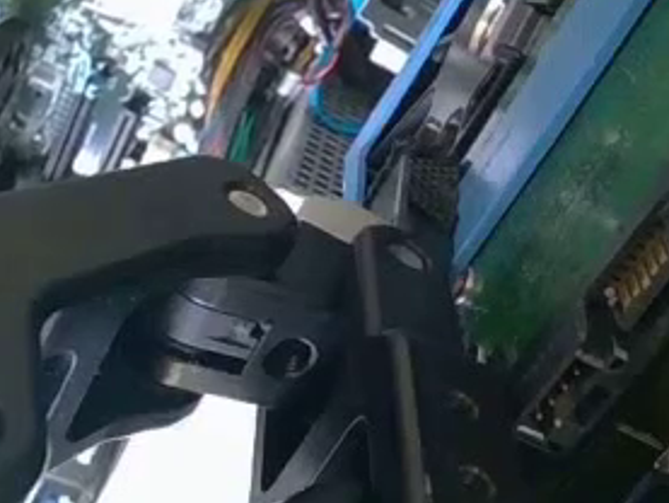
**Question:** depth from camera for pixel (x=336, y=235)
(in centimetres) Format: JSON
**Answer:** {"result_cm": 11.9}

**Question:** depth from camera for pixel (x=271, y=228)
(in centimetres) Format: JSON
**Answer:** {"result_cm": 10.5}

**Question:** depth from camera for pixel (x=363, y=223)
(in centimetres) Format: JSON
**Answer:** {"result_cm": 12.2}

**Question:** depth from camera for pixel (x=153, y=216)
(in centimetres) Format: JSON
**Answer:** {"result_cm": 9.7}

